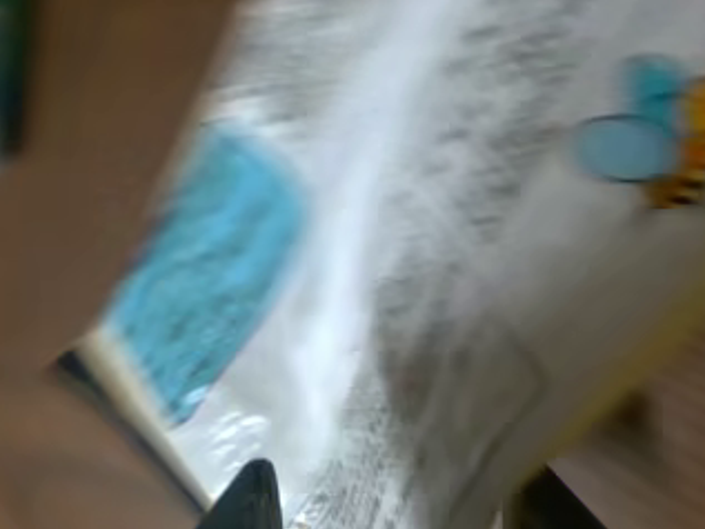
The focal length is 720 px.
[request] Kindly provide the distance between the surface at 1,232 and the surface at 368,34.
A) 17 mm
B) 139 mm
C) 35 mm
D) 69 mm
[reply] B) 139 mm
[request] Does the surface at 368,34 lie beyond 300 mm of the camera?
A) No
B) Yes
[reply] A) No
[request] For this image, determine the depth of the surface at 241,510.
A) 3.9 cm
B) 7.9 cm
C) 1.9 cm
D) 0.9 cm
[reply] B) 7.9 cm
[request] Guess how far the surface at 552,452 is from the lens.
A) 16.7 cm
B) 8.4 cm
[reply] A) 16.7 cm
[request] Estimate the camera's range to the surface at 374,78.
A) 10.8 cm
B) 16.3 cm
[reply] B) 16.3 cm
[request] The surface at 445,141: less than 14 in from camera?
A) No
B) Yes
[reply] B) Yes
